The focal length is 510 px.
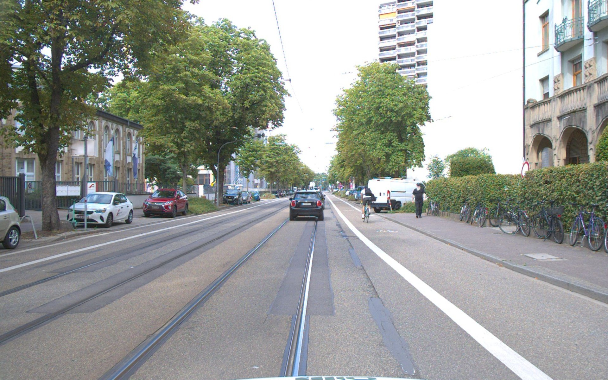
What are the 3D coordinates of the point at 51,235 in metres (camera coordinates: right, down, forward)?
(-8.90, 1.58, 17.66)

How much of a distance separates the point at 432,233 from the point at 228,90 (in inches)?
1125

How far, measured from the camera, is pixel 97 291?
7.86 metres

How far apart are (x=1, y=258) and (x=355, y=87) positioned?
5070cm

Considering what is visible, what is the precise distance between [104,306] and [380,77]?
134ft

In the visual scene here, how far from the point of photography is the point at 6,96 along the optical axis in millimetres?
17540

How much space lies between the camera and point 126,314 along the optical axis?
6370 mm

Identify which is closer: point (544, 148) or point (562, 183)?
point (562, 183)

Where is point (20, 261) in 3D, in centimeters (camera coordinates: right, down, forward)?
(-670, 165, 1187)

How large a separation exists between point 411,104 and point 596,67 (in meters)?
21.6

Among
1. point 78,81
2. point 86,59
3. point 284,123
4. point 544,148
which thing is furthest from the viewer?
point 284,123

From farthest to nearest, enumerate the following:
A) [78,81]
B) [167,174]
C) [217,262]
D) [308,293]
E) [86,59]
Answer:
[167,174]
[78,81]
[86,59]
[217,262]
[308,293]

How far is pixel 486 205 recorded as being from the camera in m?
19.8

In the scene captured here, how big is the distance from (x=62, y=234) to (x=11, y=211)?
147 inches

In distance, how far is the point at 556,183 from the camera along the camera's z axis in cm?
1390

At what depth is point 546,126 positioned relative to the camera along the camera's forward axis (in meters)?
23.5

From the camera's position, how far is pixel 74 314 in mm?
6445

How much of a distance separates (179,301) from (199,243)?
7.73m

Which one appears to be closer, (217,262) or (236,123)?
(217,262)

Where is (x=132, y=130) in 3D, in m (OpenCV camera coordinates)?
(-18.44, -5.63, 53.45)

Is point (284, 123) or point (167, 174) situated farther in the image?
point (167, 174)

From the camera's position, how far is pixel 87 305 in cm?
695

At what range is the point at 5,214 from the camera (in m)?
13.9
